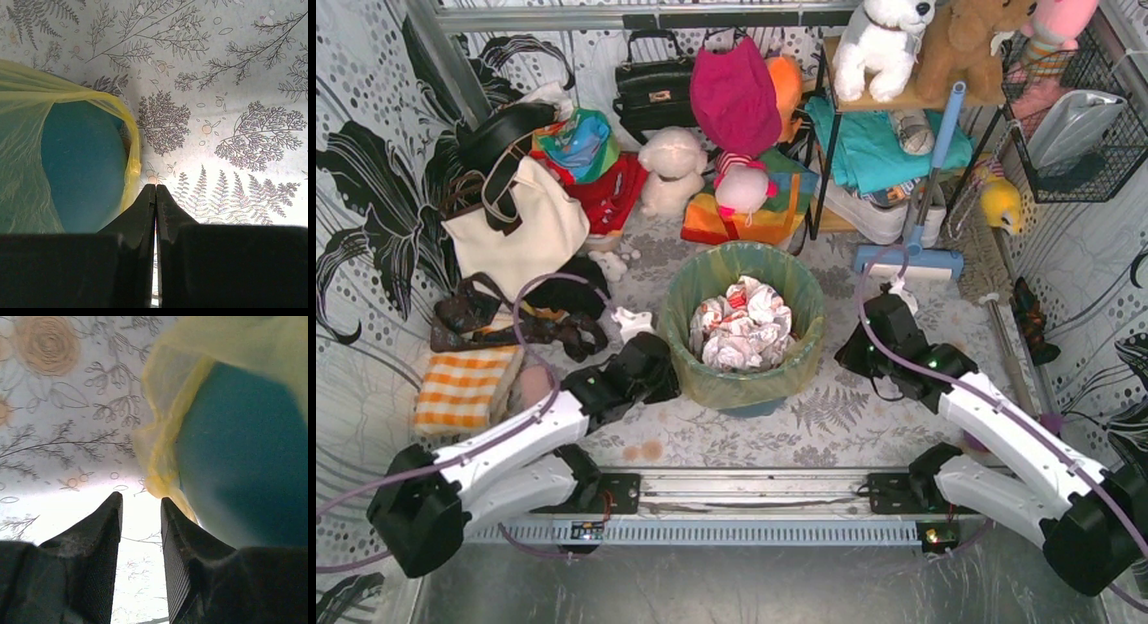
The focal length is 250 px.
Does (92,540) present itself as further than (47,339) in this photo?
No

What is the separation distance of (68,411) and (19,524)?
0.087 meters

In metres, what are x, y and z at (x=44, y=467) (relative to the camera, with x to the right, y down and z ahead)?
(-0.076, -0.002, 0.171)

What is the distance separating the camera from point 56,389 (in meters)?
0.163

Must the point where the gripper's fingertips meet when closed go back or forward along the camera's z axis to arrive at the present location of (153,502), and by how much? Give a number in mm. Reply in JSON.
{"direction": "forward", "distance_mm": 59}

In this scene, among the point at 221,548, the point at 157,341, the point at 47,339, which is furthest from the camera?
the point at 157,341

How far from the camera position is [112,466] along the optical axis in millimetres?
189

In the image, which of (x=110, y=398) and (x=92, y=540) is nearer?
(x=92, y=540)

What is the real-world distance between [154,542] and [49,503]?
95mm

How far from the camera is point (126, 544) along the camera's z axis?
20.9cm

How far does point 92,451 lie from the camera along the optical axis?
0.594 feet

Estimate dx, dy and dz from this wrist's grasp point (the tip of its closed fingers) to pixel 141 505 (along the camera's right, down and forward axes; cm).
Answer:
(-0.2, 1.1, 5.6)

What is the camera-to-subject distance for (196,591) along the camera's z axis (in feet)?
0.192

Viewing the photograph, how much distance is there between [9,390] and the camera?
153 mm

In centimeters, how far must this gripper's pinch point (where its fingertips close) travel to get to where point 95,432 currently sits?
6.4

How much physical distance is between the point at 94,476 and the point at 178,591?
0.123m

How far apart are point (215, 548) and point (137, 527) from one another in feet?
0.458

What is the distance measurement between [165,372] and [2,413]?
0.113m

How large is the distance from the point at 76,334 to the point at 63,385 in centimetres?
3.3

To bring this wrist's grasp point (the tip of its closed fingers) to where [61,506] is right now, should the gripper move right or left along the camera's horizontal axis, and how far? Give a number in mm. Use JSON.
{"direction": "left", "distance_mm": 60}

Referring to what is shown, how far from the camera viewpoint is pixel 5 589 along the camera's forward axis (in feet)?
0.103

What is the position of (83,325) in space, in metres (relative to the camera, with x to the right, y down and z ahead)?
(-0.046, -0.094, 0.161)

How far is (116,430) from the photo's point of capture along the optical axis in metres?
0.184

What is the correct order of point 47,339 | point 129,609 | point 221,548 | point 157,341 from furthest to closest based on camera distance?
point 129,609 > point 157,341 > point 47,339 > point 221,548

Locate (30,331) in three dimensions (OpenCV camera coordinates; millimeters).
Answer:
(-76, -86, 151)

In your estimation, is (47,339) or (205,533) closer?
(205,533)

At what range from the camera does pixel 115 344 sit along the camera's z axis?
0.561ft
